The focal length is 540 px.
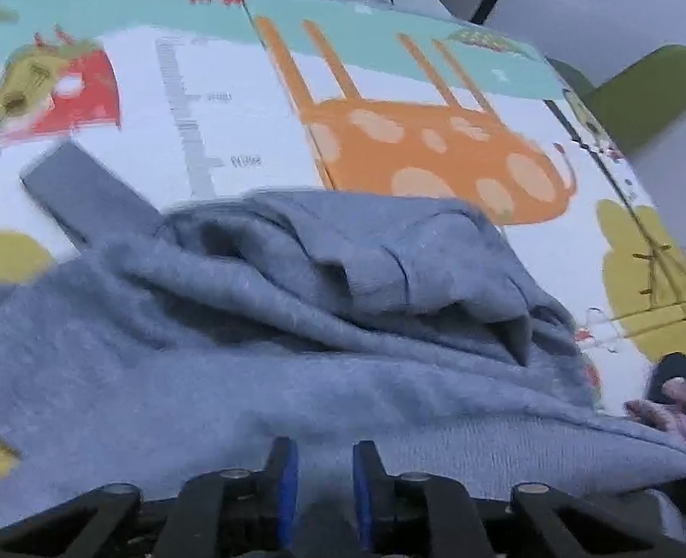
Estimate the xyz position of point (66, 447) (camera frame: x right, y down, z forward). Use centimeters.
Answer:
(-15.6, 9.4, 26.0)

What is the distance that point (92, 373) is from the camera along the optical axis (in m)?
0.297

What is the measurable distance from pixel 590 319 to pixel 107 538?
0.549 metres

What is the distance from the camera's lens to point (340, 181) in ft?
1.640

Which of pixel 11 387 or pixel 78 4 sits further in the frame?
pixel 78 4

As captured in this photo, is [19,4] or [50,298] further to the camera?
[19,4]

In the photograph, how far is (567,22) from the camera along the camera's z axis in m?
1.792

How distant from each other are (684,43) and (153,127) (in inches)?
69.34

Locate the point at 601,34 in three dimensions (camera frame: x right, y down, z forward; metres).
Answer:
(0.977, -0.928, 1.685)

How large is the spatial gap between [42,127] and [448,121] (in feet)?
1.528

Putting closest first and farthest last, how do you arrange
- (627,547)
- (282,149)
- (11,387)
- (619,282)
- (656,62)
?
1. (627,547)
2. (11,387)
3. (282,149)
4. (619,282)
5. (656,62)

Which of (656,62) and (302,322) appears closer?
(302,322)

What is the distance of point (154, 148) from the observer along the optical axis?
1.466ft

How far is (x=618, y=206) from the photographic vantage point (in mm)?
698

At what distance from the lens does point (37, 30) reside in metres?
0.497

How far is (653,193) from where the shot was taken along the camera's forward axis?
5.427 feet

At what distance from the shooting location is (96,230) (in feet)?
1.185

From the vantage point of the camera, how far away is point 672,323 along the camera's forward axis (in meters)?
0.593

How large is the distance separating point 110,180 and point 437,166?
1.125 feet

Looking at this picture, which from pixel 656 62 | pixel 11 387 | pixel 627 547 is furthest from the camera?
pixel 656 62

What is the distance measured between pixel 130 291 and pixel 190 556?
275 millimetres

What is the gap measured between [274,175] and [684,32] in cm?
169.6

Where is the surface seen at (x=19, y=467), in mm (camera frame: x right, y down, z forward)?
(-176, 101, 237)
